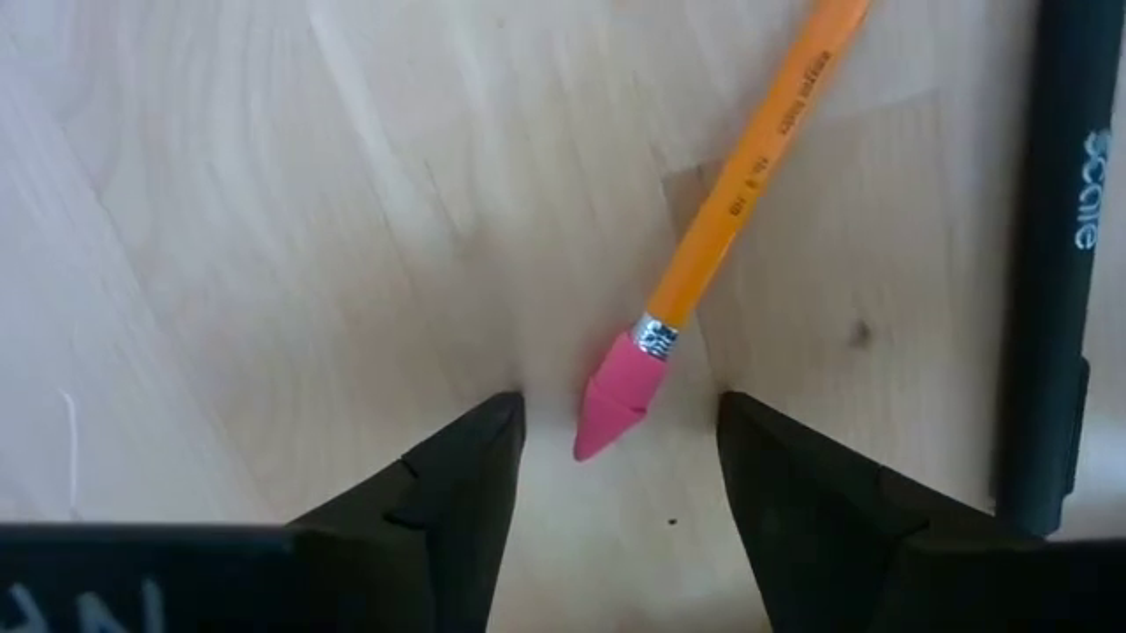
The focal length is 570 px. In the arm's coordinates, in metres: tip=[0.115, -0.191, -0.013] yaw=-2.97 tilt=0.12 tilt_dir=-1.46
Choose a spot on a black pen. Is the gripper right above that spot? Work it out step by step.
Black pen: pixel (1045, 370)
Spot straight below the gripper: (620, 420)
Offset right in the image ≈ 0.074 m
Offset up in the image ≈ 0.013 m
Image right, in the arm's axes = (cos(yaw), sin(yaw)) = (cos(-2.97), sin(-2.97)) = (-0.985, -0.171)
Image up, in the arm's axes = (-sin(yaw), cos(yaw)) = (0.171, -0.985)
Move = offset right × image right + offset up × image up = 0.074 × (-0.985, -0.171) + 0.013 × (0.171, -0.985) = (-0.071, -0.025) m
Target = tip + move = (0.115, -0.191) + (-0.071, -0.025) = (0.044, -0.216) m
Length of the move = √((-0.071)² + (-0.025)²) = 0.075 m
Lined up (within 0.02 m)? 0.075 ≥ 0.02, so no
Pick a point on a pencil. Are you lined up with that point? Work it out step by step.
Pencil: pixel (623, 384)
Spot straight below the gripper: (620, 420)
Offset right in the image ≈ 0.000 m
Offset up in the image ≈ 0.010 m
Image right, in the arm's axes = (cos(yaw), sin(yaw)) = (cos(-2.97), sin(-2.97)) = (-0.985, -0.171)
Image up, in the arm's axes = (-sin(yaw), cos(yaw)) = (0.171, -0.985)
Move = offset right × image right + offset up × image up = 0.000 × (-0.985, -0.171) + 0.010 × (0.171, -0.985) = (0.002, -0.010) m
Target = tip + move = (0.115, -0.191) + (0.002, -0.010) = (0.117, -0.201) m
Length of the move = √(0.002² + (-0.010)²) = 0.010 m
Lined up (within 0.02 m)? 0.010 < 0.02, so yes
